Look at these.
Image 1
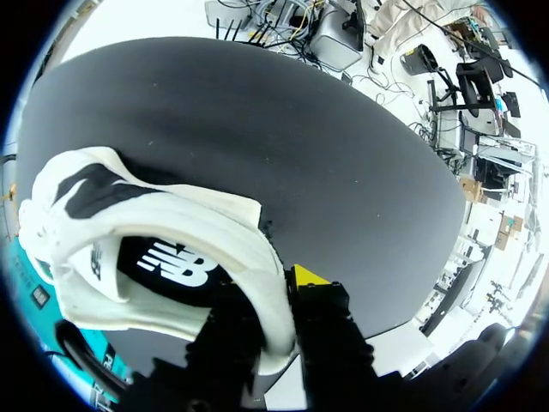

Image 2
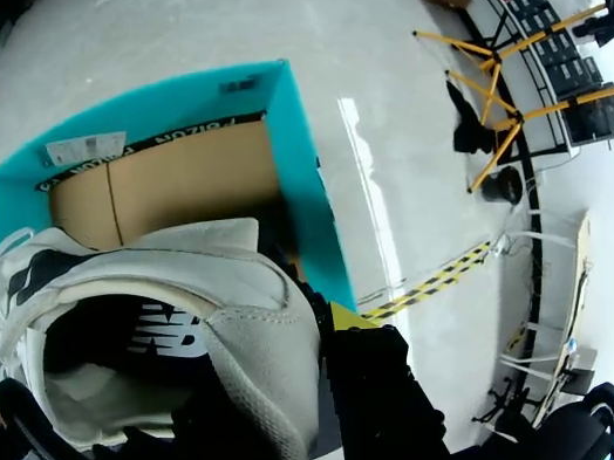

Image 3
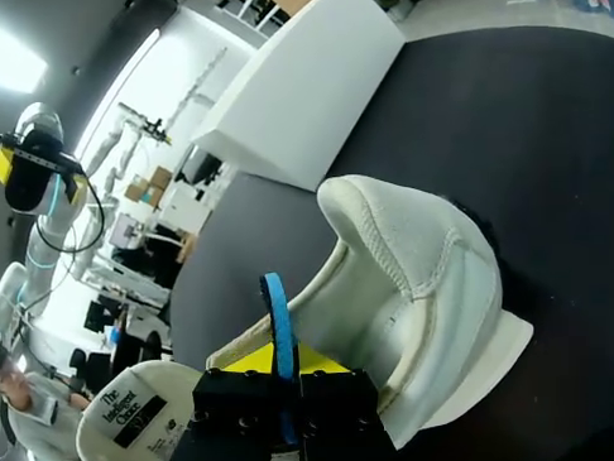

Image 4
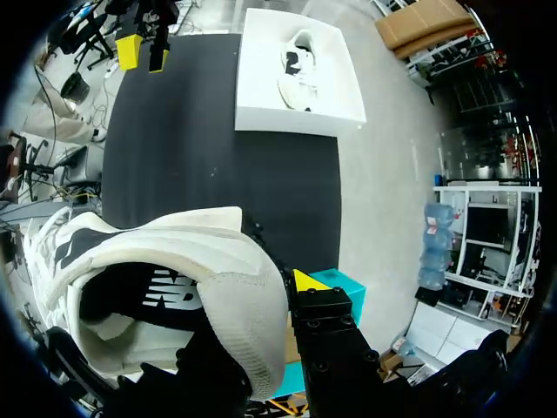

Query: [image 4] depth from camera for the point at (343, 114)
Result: 0.376m.
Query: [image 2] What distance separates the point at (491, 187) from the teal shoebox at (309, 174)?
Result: 1.823m.
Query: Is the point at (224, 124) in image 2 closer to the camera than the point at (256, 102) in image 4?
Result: Yes.
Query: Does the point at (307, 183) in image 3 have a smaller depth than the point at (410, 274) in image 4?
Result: Yes.
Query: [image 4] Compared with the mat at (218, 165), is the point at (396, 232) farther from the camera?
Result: Yes.
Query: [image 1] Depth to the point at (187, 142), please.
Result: 0.135m.
